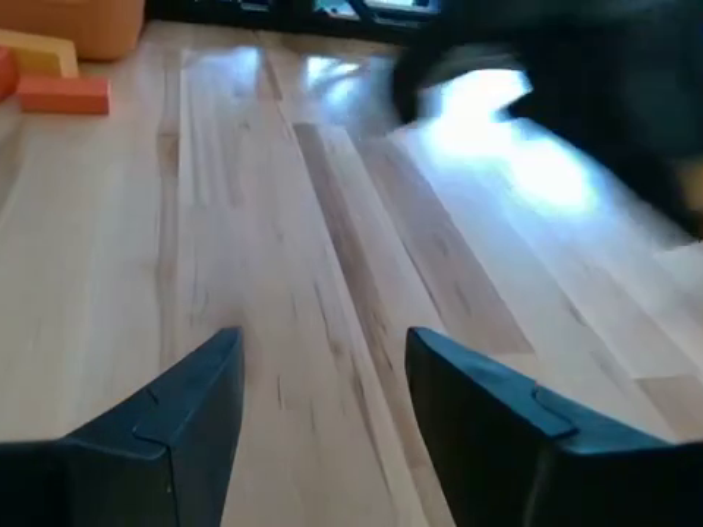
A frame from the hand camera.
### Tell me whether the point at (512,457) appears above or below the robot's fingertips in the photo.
Below.

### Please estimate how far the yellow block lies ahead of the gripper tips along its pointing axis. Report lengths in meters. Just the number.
0.28

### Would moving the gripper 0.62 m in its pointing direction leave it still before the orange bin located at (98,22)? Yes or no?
No.

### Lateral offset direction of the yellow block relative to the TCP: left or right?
left

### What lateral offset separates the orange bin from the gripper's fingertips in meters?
left 0.16

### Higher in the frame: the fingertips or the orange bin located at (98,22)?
The orange bin located at (98,22).

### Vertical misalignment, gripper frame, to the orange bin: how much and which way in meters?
up 0.10

